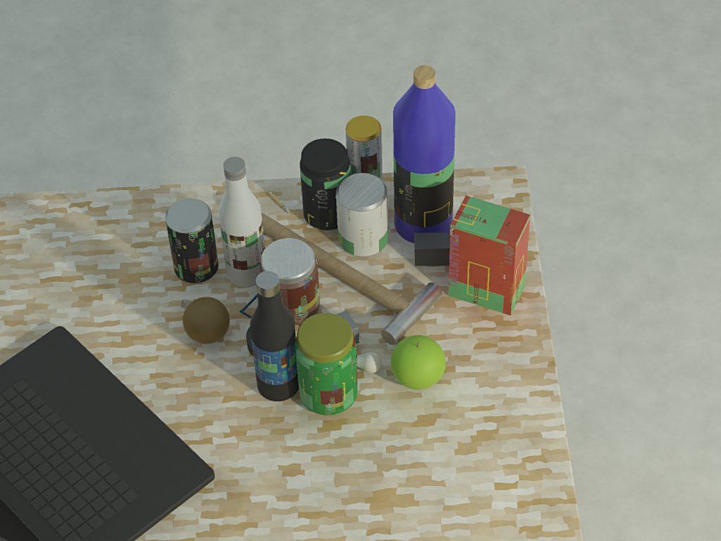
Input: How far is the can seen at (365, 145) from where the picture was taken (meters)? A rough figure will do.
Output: 2.5 metres.
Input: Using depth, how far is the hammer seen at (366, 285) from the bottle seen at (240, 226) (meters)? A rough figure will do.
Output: 0.2 metres.
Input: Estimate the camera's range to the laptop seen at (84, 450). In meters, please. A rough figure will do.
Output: 2.3 metres.
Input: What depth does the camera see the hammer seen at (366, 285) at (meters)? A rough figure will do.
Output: 2.5 metres.
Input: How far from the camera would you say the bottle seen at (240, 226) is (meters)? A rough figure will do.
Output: 2.4 metres.
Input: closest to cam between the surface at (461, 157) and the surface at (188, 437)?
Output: The surface at (188, 437).
